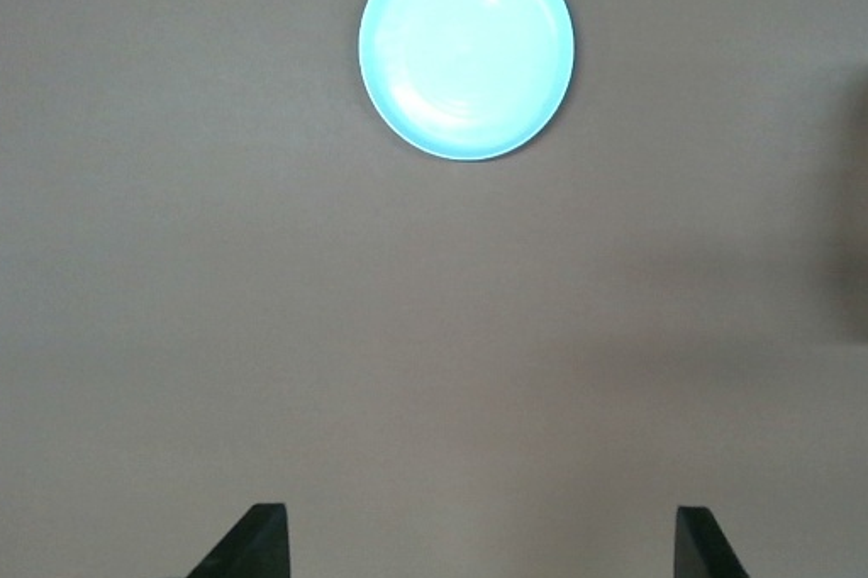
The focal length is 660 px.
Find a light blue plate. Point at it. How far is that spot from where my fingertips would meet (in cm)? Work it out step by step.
Where the fingertips would meet: pixel (481, 543), depth: about 16.4 cm
Light blue plate: pixel (467, 33), depth: about 56.9 cm
Forward = object depth - fingertip depth = 56.9 - 16.4 = 40.5 cm
Right of the fingertips: about -3.8 cm
Down from the fingertips: about -29.0 cm
Straight-line distance = sqrt(forward^2 + right^2 + down^2) = sqrt(40.5^2 + (-3.8)^2 + (-29.0)^2) = 50.0 cm
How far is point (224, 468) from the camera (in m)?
0.655
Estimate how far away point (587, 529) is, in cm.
66.1
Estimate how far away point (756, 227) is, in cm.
60.4
